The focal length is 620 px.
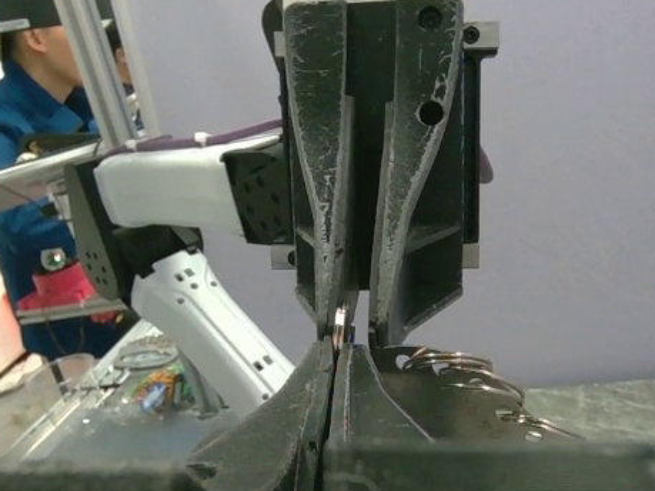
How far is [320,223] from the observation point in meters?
0.175

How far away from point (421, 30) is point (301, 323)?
638mm

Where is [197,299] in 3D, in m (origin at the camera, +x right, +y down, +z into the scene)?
(-0.108, 0.045, 0.526)

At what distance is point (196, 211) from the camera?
0.431m

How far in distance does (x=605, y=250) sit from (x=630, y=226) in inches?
1.44

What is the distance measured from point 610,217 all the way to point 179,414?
1.976 feet

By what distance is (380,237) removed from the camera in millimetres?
169

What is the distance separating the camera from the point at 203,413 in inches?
32.36

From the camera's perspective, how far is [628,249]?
2.185ft

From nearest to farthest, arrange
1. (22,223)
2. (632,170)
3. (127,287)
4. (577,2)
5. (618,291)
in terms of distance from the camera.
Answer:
(127,287) → (577,2) → (632,170) → (618,291) → (22,223)

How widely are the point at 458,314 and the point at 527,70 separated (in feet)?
0.941

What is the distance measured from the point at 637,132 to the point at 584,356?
0.878ft

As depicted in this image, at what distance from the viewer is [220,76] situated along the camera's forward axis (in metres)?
0.712

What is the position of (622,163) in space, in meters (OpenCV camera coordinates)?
(0.312, -0.087, 0.638)

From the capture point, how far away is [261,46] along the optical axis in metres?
0.692

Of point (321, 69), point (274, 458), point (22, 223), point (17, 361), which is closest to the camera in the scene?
point (274, 458)

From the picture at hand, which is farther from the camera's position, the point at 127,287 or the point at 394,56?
the point at 127,287

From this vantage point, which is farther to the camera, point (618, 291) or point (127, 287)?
point (618, 291)

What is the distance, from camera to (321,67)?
7.94 inches

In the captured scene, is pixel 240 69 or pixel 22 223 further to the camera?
pixel 22 223

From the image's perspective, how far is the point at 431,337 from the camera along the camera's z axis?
0.755 metres

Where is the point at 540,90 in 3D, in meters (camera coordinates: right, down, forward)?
(0.219, -0.159, 0.631)

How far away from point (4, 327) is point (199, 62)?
9.710 feet
